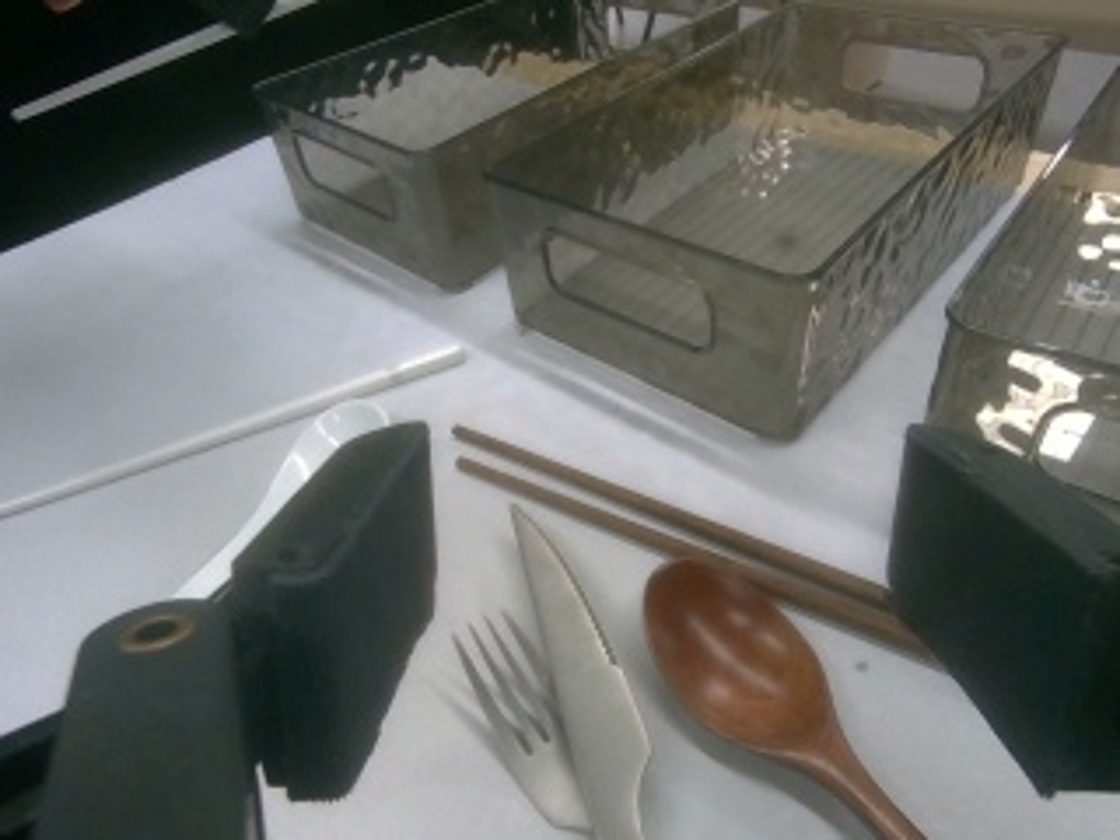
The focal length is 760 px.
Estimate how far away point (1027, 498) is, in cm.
7.6
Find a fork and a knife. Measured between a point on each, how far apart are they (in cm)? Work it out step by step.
Fork: at (519, 708), depth ≈ 22.6 cm
Knife: at (603, 726), depth ≈ 20.6 cm
Offset across the image ≈ 2.5 cm
Depth offset = 22.6 - 20.6 = 2.0 cm
Distance = √(offset across the image² + depth offset²) = √(2.5² + 2.0²) = 3.2 cm
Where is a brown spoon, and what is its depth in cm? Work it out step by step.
Position in the image: (736, 656)
Opposite edges: (747, 745), (821, 670)
Size in pixels = √((821 - 747)² + (745 - 670)²) = 105 px
Actual size ≈ 3.0 cm
Depth = focal length × actual size / size in pixels = 760 × 3.0 / 105 = 21.7 cm
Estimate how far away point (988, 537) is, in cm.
7.8
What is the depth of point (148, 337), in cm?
38.8
